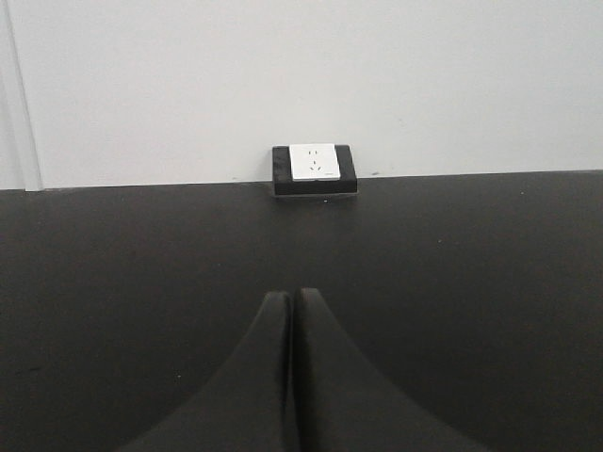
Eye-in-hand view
Which one's further back, pixel (548, 423) or pixel (64, 260)?
Answer:
pixel (64, 260)
Where in the image do you see the wall socket, and how far from the camera (in m)?
Answer:
(316, 169), 0.822 metres
